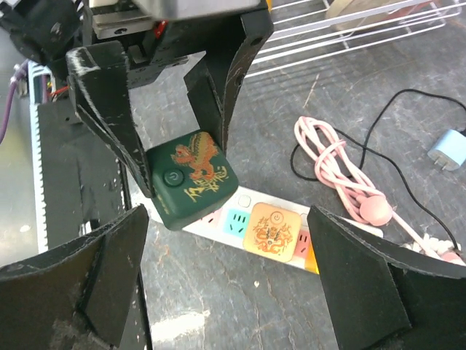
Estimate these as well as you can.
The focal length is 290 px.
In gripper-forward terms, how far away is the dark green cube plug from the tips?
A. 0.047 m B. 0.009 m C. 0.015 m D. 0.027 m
A

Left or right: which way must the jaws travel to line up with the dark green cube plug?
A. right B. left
B

